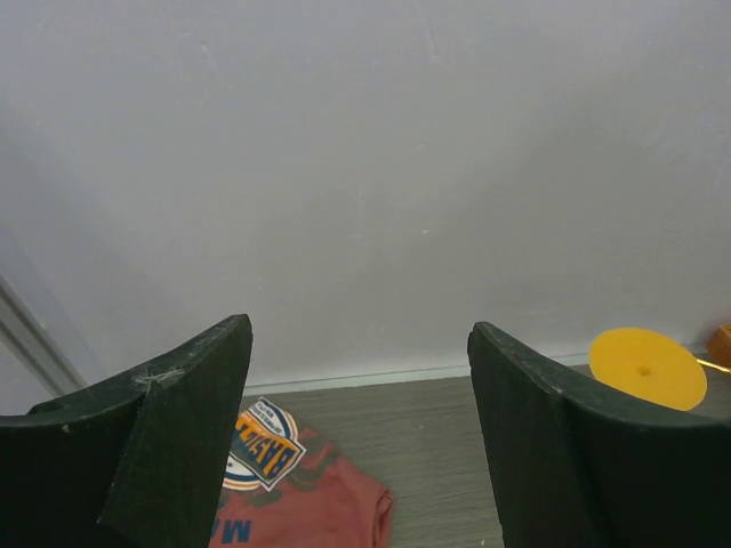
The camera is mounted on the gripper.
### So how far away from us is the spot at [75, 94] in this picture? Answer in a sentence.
The range from the camera to the spot at [75, 94] is 0.377m.

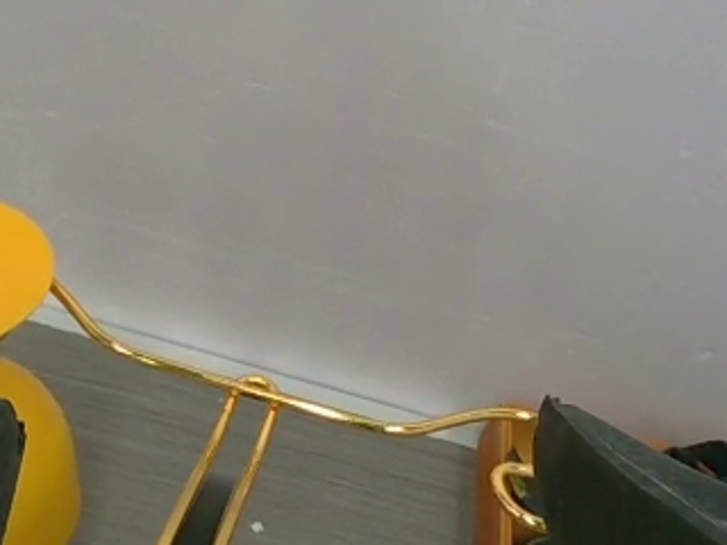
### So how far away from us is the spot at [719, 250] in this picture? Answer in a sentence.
The range from the camera to the spot at [719, 250] is 0.527m.

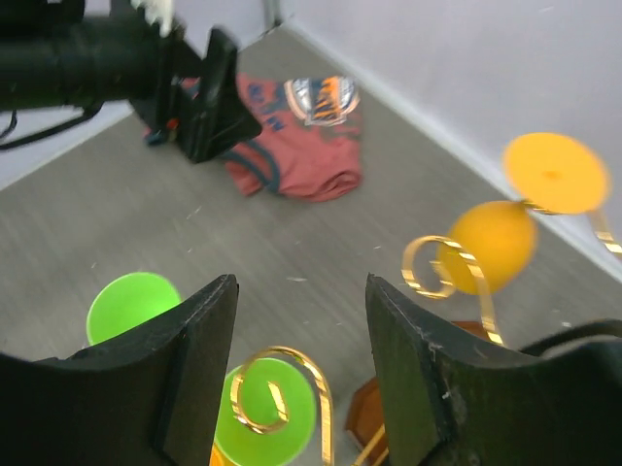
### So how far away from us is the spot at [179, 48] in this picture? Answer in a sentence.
The range from the camera to the spot at [179, 48] is 0.258m.

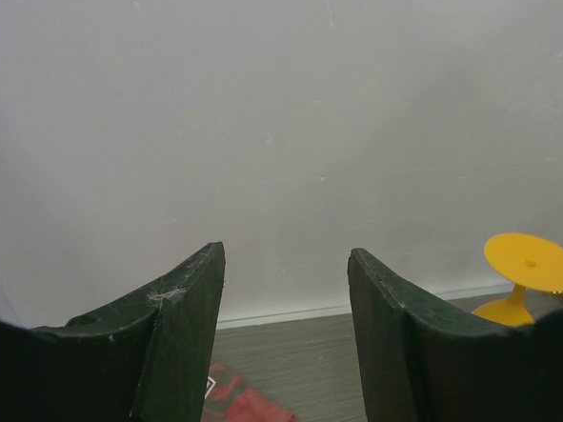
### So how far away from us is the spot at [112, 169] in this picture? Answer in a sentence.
The range from the camera to the spot at [112, 169] is 0.435m.

